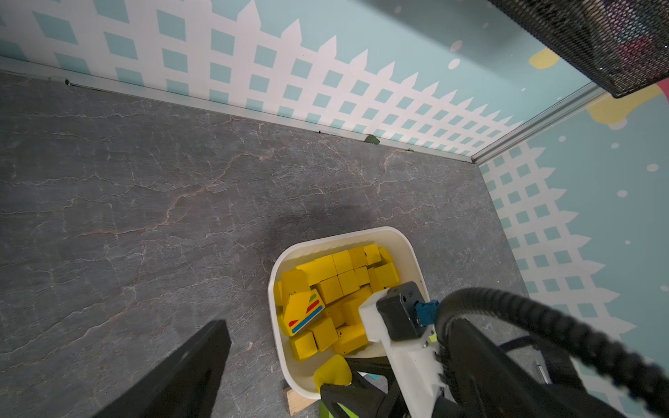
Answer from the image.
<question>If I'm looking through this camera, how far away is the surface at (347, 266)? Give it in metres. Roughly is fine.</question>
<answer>0.36 m</answer>
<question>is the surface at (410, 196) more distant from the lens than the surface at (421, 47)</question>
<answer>Yep</answer>
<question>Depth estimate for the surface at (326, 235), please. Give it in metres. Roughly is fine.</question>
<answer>0.40 m</answer>
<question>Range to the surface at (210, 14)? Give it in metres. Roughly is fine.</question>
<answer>0.30 m</answer>
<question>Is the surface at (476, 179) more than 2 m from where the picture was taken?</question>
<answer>Nope</answer>
